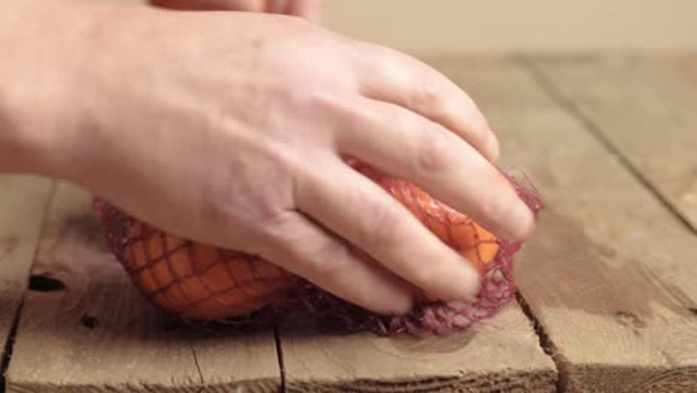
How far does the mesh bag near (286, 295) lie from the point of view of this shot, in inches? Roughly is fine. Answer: About 26 inches
